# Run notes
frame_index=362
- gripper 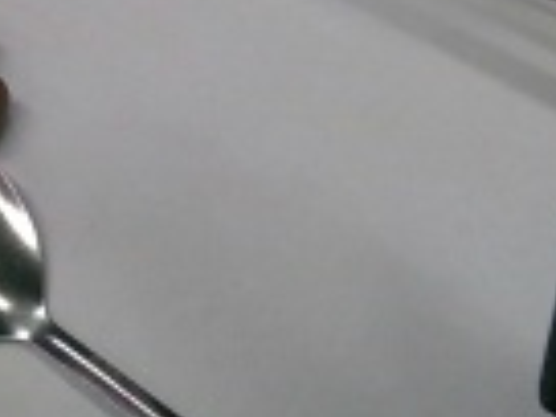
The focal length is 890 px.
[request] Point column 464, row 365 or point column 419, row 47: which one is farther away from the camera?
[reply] point column 419, row 47
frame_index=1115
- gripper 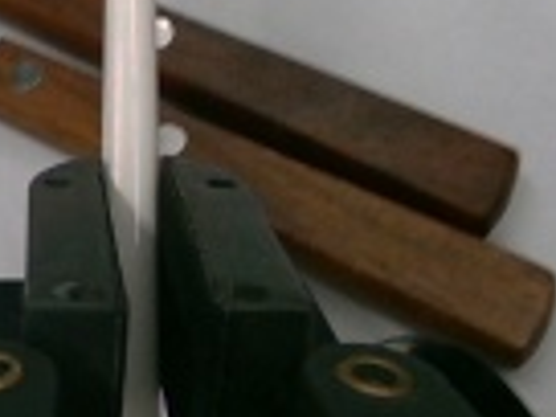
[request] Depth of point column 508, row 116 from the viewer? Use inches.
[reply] around 6.4 inches
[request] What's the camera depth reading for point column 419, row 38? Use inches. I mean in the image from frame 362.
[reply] around 8.1 inches
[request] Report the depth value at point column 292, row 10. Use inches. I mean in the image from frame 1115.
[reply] around 6.6 inches
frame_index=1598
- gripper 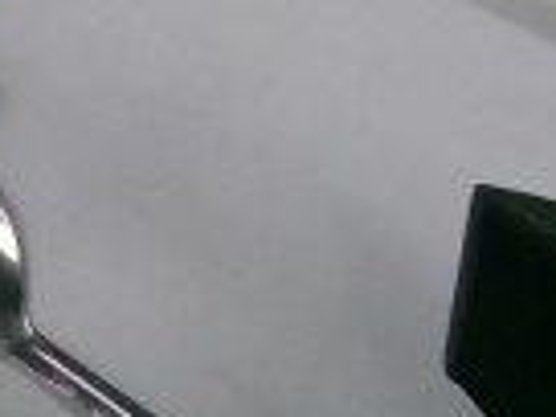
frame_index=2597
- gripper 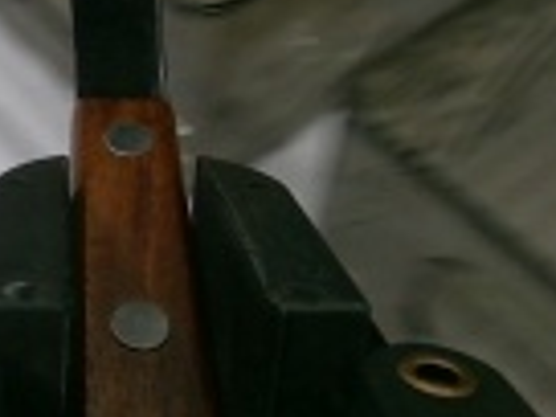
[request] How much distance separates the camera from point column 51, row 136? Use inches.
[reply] around 10.4 inches
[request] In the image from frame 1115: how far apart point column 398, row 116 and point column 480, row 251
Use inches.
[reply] around 1.0 inches
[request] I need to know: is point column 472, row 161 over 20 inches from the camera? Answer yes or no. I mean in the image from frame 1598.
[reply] no
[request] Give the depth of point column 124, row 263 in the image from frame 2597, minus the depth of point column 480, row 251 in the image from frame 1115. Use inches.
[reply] -2.2 inches
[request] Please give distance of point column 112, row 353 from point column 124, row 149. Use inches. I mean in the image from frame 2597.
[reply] around 1.1 inches
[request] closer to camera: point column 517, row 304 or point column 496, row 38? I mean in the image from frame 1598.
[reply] point column 517, row 304
